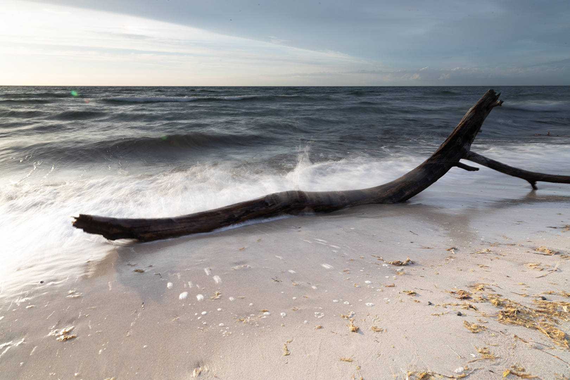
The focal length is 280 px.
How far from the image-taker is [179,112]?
15.4 meters

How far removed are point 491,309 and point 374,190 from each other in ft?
8.00

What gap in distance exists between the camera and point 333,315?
157 centimetres

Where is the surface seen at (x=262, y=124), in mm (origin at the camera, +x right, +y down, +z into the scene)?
(-951, -2736, 11836)

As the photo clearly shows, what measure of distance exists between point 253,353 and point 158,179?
417cm

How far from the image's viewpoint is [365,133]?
10523 millimetres

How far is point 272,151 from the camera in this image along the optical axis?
7.71 meters

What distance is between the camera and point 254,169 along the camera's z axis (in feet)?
19.1

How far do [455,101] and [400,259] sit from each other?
2915 cm

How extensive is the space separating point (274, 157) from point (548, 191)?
507 centimetres

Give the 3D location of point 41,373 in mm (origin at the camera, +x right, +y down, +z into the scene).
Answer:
(-1160, 873, 1344)

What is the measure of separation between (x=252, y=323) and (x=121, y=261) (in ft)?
4.64

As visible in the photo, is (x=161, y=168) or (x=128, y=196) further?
(x=161, y=168)

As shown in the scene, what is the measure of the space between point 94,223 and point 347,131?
31.5ft

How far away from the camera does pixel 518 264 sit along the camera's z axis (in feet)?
6.53

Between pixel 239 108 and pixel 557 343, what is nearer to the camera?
pixel 557 343

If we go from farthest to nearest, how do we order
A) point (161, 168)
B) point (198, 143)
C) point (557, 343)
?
1. point (198, 143)
2. point (161, 168)
3. point (557, 343)

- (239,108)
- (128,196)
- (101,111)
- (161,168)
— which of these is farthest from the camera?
(239,108)

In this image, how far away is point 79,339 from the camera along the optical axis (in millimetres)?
1517

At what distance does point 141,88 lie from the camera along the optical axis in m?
51.2

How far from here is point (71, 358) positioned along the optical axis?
1405 millimetres

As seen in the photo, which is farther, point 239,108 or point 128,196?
point 239,108

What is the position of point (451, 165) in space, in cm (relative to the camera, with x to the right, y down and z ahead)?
(235, -35, 397)
